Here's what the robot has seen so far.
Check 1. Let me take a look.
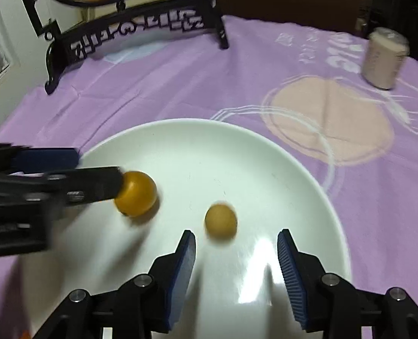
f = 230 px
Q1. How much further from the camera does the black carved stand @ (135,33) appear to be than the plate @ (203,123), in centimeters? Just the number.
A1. 19.9

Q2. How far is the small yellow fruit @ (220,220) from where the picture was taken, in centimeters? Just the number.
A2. 15.7

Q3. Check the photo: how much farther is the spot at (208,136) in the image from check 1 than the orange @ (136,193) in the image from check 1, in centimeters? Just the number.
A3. 3.5

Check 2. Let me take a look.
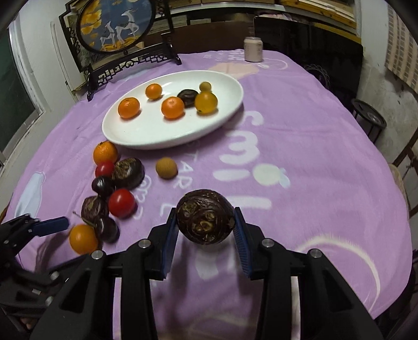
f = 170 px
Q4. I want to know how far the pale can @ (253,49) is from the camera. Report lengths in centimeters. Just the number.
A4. 41.9

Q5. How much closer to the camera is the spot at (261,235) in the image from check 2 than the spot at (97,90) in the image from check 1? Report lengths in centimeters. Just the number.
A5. 26.1

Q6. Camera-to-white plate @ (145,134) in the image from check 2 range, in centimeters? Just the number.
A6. 24.2

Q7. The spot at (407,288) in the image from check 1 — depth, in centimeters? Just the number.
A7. 11.6

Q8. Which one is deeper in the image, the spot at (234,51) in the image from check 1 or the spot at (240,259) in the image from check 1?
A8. spot at (234,51) in the image from check 1

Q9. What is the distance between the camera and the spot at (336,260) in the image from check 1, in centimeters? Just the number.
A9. 12.4

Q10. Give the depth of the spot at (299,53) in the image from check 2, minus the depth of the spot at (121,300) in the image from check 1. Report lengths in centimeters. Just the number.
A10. 179.8

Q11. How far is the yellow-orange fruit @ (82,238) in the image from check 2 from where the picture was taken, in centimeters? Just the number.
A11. 12.1

